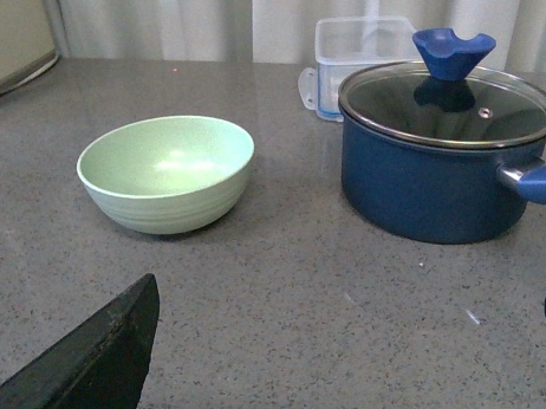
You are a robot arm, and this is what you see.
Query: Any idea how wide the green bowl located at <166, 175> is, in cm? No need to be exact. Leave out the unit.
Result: 12
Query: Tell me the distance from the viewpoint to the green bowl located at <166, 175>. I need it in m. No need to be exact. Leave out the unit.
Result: 0.42
